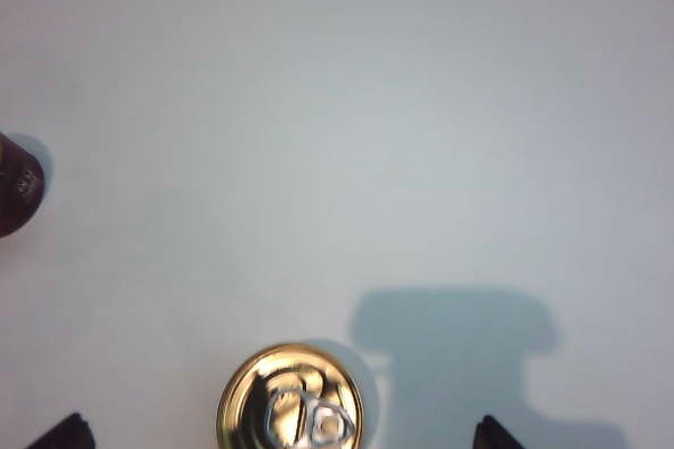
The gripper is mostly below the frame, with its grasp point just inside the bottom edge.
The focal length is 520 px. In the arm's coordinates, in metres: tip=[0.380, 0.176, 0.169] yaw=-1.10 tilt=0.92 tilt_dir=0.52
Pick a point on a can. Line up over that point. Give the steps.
Can: pixel (290, 410)
Spot straight below the gripper: (328, 433)
Gap right in the image ≈ -0.013 m
Gap up in the image ≈ 0.007 m
Image right, in the arm's axes = (cos(yaw), sin(yaw)) = (cos(-1.10), sin(-1.10)) = (0.454, -0.891)
Image up, in the arm's axes = (-sin(yaw), cos(yaw)) = (0.891, 0.454)
Move = gap right * image right + gap up * image up = -0.013 * (0.454, -0.891) + 0.007 * (0.891, 0.454) = (0.000, 0.015) m
New position = tip + move = (0.380, 0.176) + (0.000, 0.015) = (0.380, 0.191) m
Distance to move = sqrt(0.000^2 + 0.015^2) = 0.015 m
Already lined up (within 0.02 m)? 0.015 < 0.02, so yes
